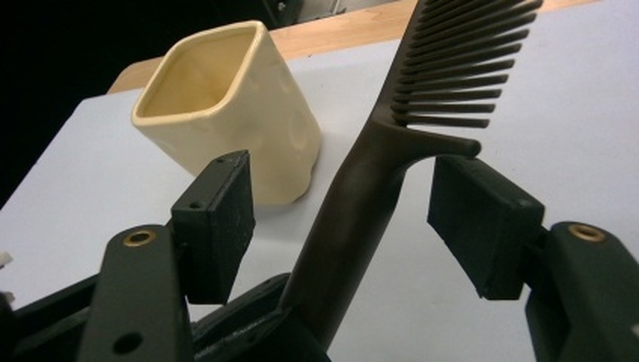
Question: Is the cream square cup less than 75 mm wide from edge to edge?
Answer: No.

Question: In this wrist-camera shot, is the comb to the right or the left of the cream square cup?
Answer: Right.

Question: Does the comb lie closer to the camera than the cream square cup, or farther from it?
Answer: Closer.

